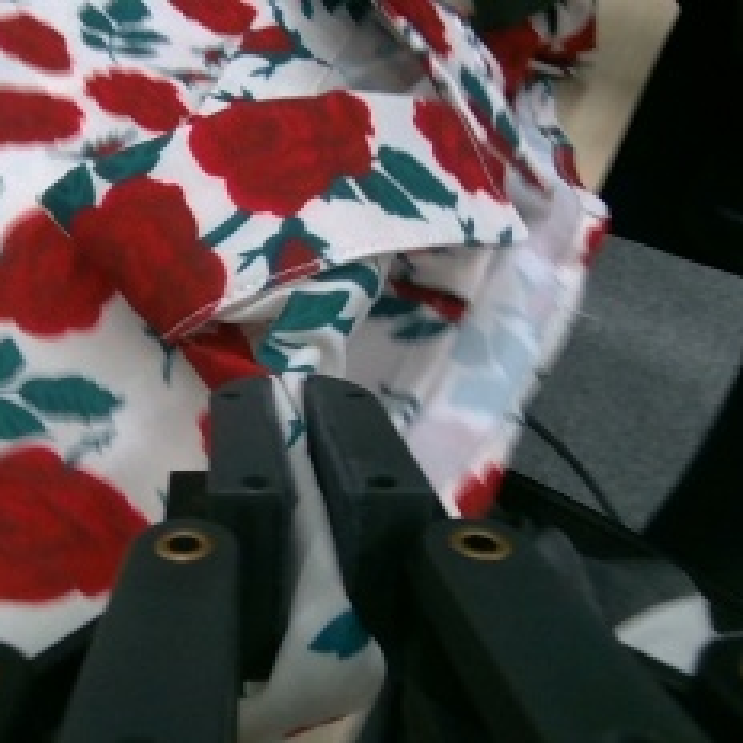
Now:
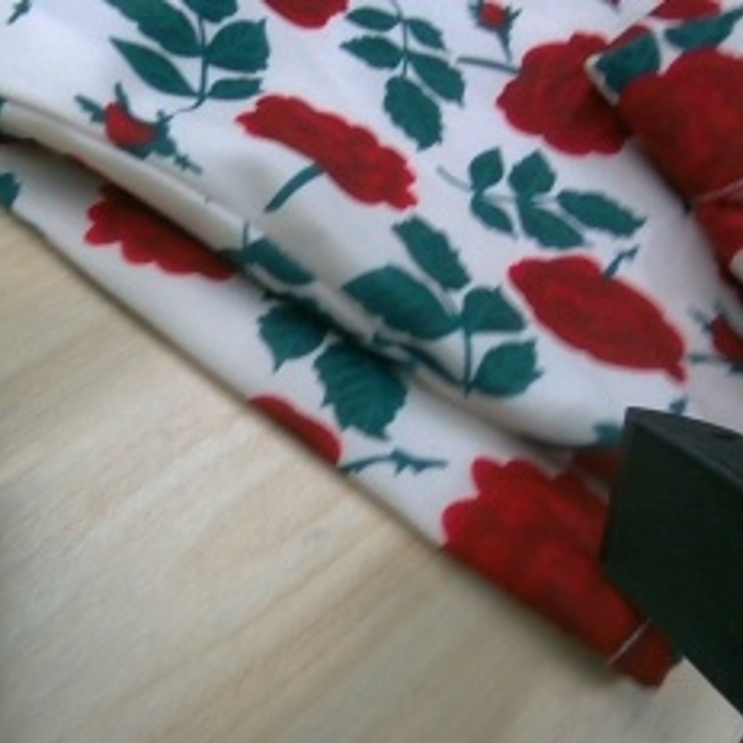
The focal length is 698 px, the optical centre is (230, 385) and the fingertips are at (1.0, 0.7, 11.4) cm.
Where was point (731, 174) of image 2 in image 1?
[178, 311]
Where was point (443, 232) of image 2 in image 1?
out of view
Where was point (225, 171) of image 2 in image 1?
out of view
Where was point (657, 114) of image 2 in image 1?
[103, 252]
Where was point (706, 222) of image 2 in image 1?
[197, 363]
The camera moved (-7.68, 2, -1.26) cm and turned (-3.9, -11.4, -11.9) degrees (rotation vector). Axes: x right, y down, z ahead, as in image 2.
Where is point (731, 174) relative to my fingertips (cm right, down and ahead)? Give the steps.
Match in image 1: (178, 311)
Lens distortion: small
Without the rotation = (178, 311) rotated by (3.9, 11.4, 11.9) degrees = (338, 267)
Disparity in x = 338 - 731 = -393 px
Pixels from centre = 338 - 230 = 108 px
Depth = (focal length * move right - pixels from centre * move ahead) / disparity = (698 * (-7.68) - 108 * (-1.26)) / (-393) = (-5360.64 - (-136.08)) / (-393) = -5224.56 / (-393) = 13.3 cm
Right of the camera: about 9.7 cm
Down from the camera: about -4.1 cm
From the fingertips = (right, down, depth) - fingertips = (9.7, -4.1, 13.3) - (1.0, 0.7, 11.4) = (8.7, -4.8, 1.9) cm
Between the fingers? no
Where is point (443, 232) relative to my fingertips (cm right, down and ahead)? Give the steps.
Match in image 1: out of view, so can't triangulate
Depth by eye: about 12.8 cm
Right of the camera = (x - centre x) * depth / focal length = (443 - 230) * 12.8 / 698 = 3.9 cm
Down from the camera = (y - centre y) * depth / focal length = (232 - 385) * 12.8 / 698 = -2.8 cm
From the fingertips = (right, down, depth) - fingertips = (3.9, -2.8, 12.8) - (1.0, 0.7, 11.4) = (2.9, -3.5, 1.4) cm
Between the fingers? no
